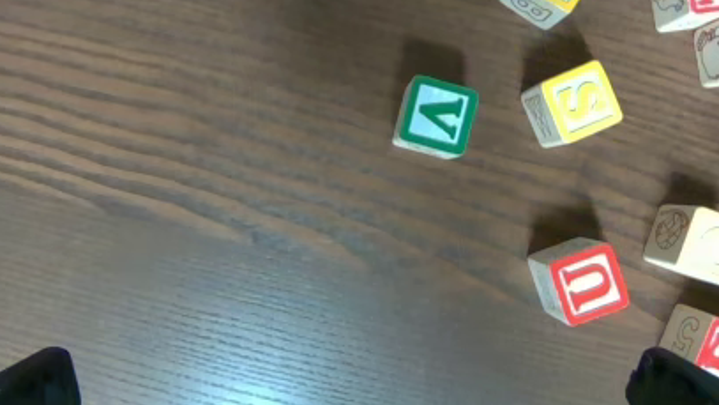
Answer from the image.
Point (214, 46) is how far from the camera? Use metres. About 0.282 metres.
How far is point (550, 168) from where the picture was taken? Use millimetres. About 290 millimetres.
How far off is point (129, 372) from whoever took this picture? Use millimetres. About 284 millimetres.
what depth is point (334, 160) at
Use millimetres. About 286 millimetres.
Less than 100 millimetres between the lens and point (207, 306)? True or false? False.
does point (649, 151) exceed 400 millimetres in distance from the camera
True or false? False.
